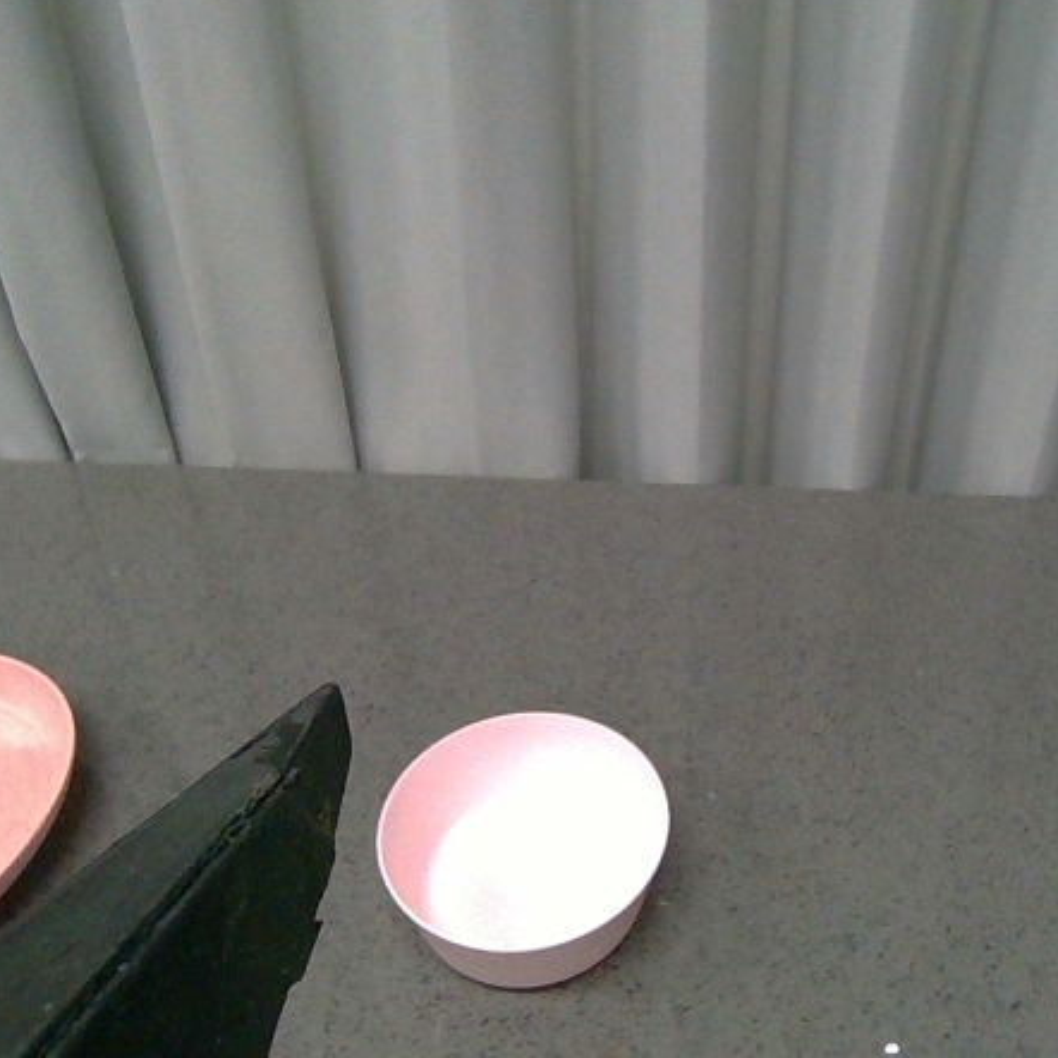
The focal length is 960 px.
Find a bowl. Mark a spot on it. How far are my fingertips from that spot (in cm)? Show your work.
Where the fingertips would meet: at (717, 709), depth ≈ 10.0 cm
Bowl: at (523, 836), depth ≈ 43.9 cm
Forward = object depth - fingertip depth = 43.9 - 10.0 = 33.9 cm
Right of the fingertips ≈ -6.3 cm
Down from the fingertips ≈ 13.5 cm
Straight-line distance = √(forward² + right² + down²) = √(33.9² + (-6.3)² + 13.5²) = 37.0 cm
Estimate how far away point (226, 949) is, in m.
0.076
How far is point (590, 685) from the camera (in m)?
0.530
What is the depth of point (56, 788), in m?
0.439
